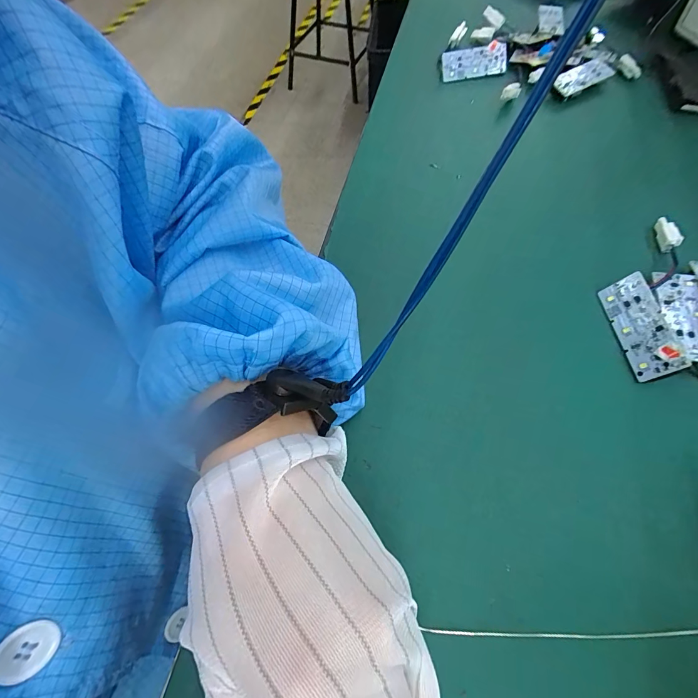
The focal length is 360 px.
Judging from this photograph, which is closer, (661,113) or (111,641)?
(111,641)

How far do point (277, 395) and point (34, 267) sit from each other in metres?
0.10

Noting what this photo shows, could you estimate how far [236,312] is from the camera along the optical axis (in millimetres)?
154

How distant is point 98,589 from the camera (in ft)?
0.50

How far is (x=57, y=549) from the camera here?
0.14m

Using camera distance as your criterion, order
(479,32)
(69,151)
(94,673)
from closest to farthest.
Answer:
(69,151) < (94,673) < (479,32)

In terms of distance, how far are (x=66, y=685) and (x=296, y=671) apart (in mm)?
118

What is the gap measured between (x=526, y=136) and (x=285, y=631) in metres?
0.43

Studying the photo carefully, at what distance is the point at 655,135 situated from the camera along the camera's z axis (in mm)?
343

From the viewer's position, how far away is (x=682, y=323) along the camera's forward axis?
20.8cm

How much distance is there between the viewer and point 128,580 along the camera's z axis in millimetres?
169

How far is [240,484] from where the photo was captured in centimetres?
12.9

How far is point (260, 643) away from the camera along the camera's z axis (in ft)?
0.32

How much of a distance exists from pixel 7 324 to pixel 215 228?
10.4 cm

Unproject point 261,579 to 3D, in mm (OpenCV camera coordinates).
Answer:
(-26, 70, 109)

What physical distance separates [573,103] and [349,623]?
0.45 metres

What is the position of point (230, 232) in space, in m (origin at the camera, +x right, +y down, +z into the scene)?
(-0.066, -0.065, 0.202)

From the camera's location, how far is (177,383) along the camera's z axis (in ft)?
0.50

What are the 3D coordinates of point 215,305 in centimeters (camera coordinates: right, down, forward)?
(-6.0, -1.9, 16.0)

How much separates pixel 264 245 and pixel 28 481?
0.15 meters

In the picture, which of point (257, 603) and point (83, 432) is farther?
point (83, 432)

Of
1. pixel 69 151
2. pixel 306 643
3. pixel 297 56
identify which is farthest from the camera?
pixel 297 56

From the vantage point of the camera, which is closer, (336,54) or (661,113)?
(661,113)
